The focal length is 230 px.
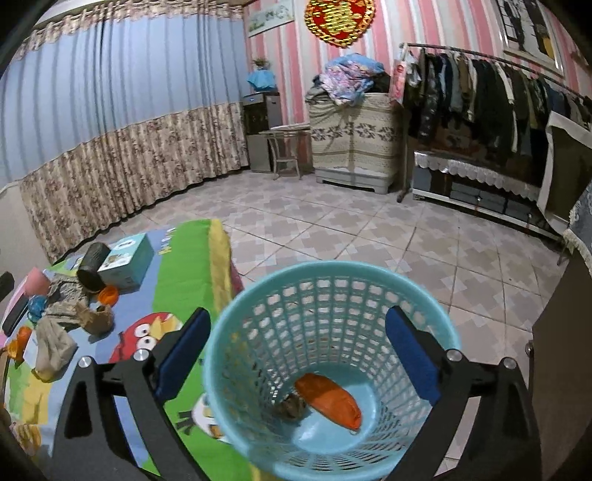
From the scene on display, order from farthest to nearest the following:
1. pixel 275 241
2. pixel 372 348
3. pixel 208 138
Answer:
pixel 208 138 > pixel 275 241 > pixel 372 348

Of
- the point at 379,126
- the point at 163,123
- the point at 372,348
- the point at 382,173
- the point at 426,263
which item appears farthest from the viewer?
the point at 163,123

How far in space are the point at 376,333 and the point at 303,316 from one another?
0.110 meters

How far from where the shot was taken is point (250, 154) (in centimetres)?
276.7

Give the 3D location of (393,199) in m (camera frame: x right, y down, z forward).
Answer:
(0.788, -0.354, 1.728)

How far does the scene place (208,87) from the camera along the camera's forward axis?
2.120m

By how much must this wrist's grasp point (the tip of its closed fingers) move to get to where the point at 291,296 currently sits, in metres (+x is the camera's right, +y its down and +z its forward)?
(-0.009, 0.033, 0.160)

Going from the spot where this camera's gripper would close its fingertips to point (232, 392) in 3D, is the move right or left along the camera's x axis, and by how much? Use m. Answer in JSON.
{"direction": "left", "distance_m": 0.063}

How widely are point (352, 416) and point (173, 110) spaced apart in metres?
2.804

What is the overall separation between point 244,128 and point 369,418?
308.6cm

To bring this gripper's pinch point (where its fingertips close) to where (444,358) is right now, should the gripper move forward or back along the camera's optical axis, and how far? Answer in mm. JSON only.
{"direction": "back", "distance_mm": 68}

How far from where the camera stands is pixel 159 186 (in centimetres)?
214.6

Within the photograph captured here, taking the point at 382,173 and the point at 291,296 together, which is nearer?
the point at 291,296

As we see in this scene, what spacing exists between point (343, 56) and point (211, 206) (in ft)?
6.143

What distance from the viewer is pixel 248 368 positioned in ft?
0.801

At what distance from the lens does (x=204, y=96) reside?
2.137 meters

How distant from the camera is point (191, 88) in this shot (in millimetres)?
1974

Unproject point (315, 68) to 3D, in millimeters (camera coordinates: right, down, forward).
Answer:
(201, -1922, 1965)

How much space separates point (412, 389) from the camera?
0.210 m

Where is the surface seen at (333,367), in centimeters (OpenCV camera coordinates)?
(6.7, 23.0, 37.1)

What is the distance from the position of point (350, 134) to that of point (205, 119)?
1.720 meters

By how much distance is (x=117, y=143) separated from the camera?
1566 mm

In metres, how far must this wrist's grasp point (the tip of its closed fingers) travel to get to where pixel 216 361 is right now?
0.114

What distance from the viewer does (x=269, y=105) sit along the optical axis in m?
2.326

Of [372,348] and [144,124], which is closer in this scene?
[372,348]

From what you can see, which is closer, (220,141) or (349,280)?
(349,280)

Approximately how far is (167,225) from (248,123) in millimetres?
1682
